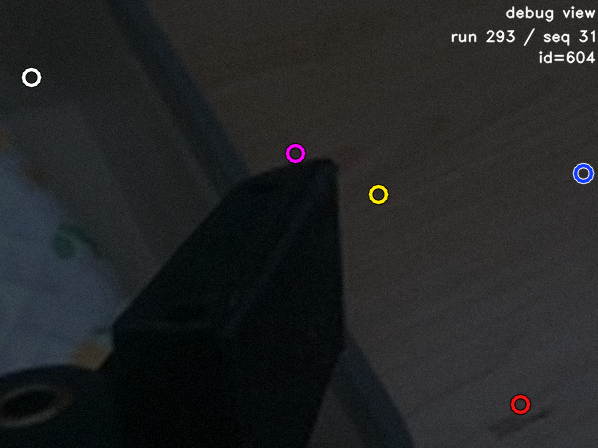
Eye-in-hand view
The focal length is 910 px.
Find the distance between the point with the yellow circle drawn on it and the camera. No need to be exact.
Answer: 0.30m.
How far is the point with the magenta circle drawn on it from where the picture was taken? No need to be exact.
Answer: 0.32m.
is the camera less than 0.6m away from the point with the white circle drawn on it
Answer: Yes.
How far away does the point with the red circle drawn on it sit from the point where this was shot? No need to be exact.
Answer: 0.25m.
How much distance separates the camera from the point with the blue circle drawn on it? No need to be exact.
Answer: 0.30m.
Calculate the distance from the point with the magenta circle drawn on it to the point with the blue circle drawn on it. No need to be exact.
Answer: 0.10m.
